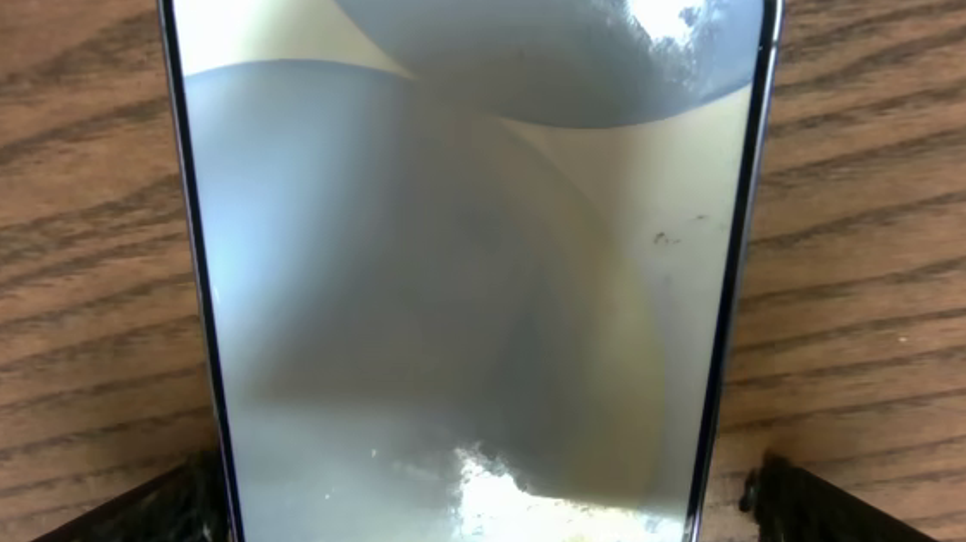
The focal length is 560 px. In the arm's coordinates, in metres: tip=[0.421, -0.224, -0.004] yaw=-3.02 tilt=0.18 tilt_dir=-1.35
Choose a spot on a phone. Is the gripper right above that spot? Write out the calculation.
Phone: pixel (470, 145)
Going straight down, the gripper lands at: (495, 491)
Gap right in the image ≈ -0.003 m
Gap up in the image ≈ 0.057 m
Image right, in the arm's axes = (cos(yaw), sin(yaw)) = (cos(-3.02), sin(-3.02)) = (-0.993, -0.121)
Image up, in the arm's axes = (-sin(yaw), cos(yaw)) = (0.121, -0.993)
Move = gap right × image right + gap up × image up = -0.003 × (-0.993, -0.121) + 0.057 × (0.121, -0.993) = (0.010, -0.056) m
Goal = tip + move = (0.421, -0.224) + (0.010, -0.056) = (0.431, -0.280) m
Distance to move = √(0.010² + (-0.056)²) = 0.057 m
Lined up (within 0.02 m)? 0.057 ≥ 0.02, so no
